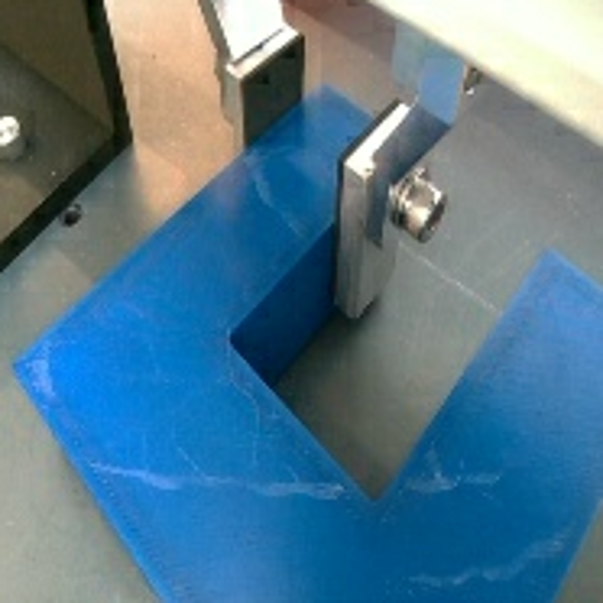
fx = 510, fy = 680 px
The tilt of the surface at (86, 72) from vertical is 0 degrees.
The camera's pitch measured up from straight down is 37 degrees.
